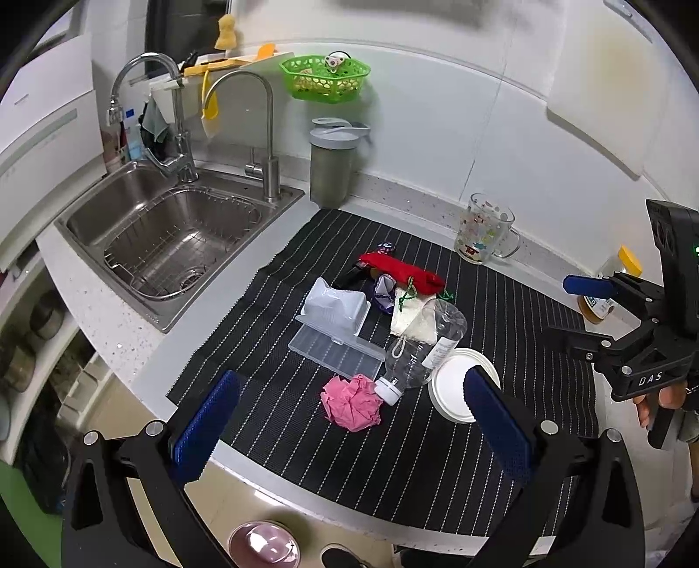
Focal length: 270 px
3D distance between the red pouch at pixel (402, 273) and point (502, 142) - 31.8 cm
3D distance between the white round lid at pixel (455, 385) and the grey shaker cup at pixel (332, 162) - 40.7 cm
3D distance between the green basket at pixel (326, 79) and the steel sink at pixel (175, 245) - 53.5 cm
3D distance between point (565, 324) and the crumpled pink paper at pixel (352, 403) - 44.9 cm
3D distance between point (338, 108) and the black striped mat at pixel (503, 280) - 46.3 cm
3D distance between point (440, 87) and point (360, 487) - 58.4 cm
